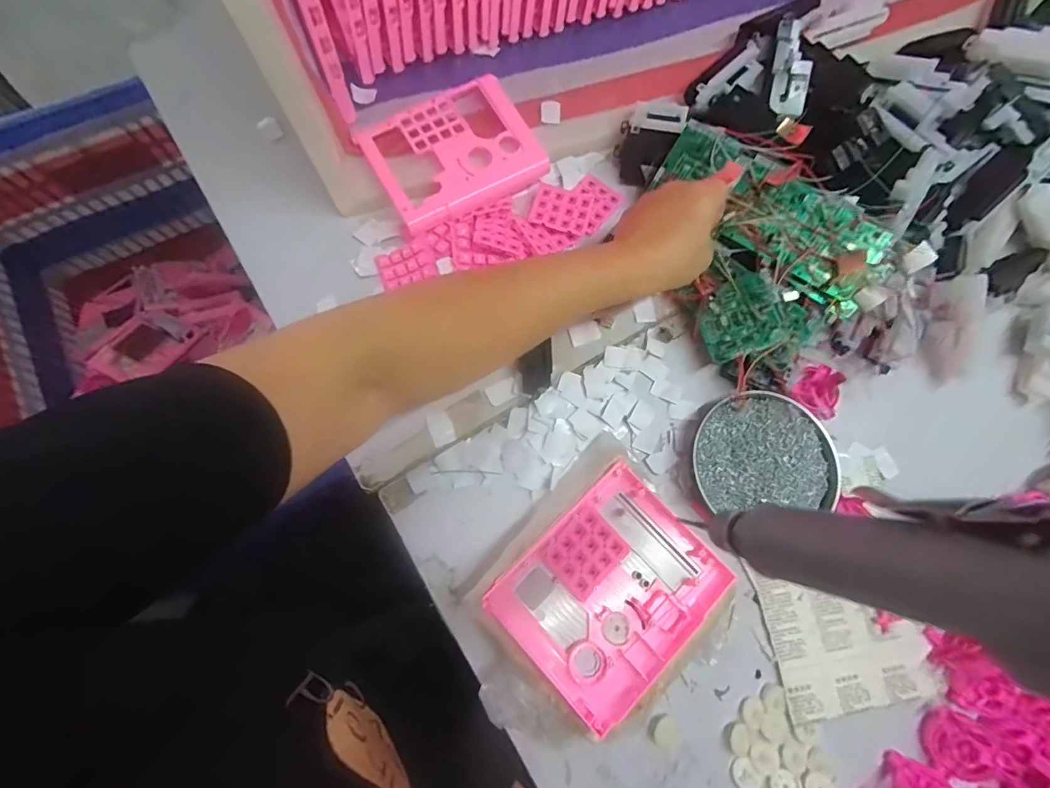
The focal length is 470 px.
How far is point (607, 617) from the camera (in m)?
0.37
